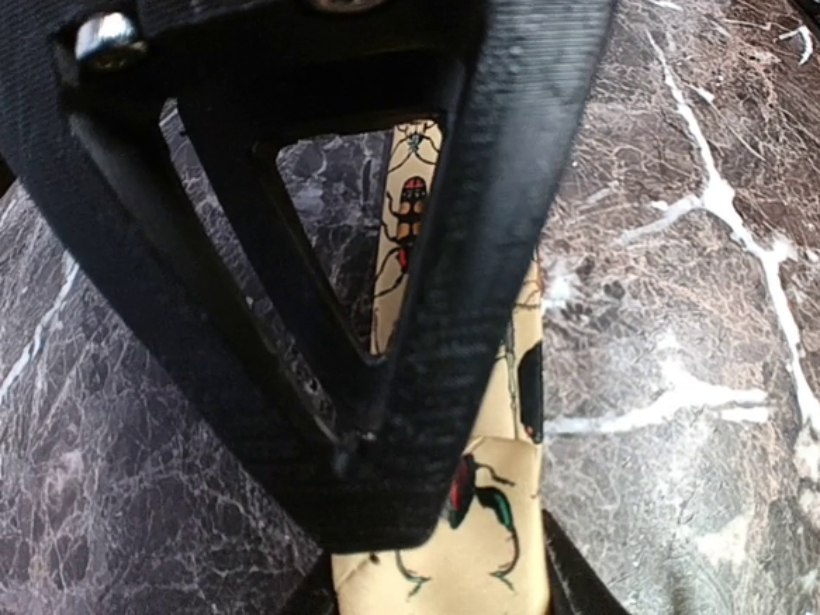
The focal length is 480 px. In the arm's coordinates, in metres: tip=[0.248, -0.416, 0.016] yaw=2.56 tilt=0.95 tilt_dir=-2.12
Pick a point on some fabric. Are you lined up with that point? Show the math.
Fabric: at (483, 562)
Going straight down, the gripper lands at: (449, 535)
Offset right in the image: about 0.007 m
Offset up in the image: about -0.005 m
Image right, in the arm's axes = (cos(yaw), sin(yaw)) = (cos(2.56), sin(2.56)) = (-0.836, 0.549)
Image up, in the arm's axes = (-sin(yaw), cos(yaw)) = (-0.549, -0.836)
Move = offset right * image right + offset up * image up = 0.007 * (-0.836, 0.549) + (-0.005) * (-0.549, -0.836) = (-0.003, 0.008) m
New position = tip + move = (0.248, -0.416) + (-0.003, 0.008) = (0.245, -0.408) m
Distance to move = sqrt((-0.003)^2 + 0.008^2) = 0.009 m
Lined up (within 0.02 m)? 0.009 < 0.02, so yes
